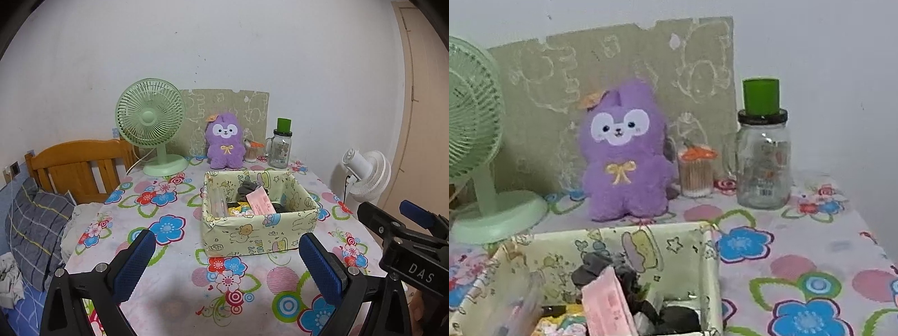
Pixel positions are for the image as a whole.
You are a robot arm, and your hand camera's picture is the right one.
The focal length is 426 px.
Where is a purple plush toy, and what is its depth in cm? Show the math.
Location: (626, 156)
Opposite edges: (582, 154), (665, 148)
Size in pixels = √((665 - 582)² + (154 - 148)²) = 83 px
True size ≈ 12.7 cm
Distance = focal length · true size / size in pixels = 426 · 12.7 / 83 = 65.2 cm
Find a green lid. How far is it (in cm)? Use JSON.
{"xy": [762, 97], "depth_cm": 55.8}
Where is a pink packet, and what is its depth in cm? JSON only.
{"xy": [609, 308], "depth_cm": 32.0}
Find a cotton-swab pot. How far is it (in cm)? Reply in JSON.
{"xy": [696, 172], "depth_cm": 66.0}
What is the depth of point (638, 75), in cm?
66.6
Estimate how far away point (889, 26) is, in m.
0.629
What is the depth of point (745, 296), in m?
0.439
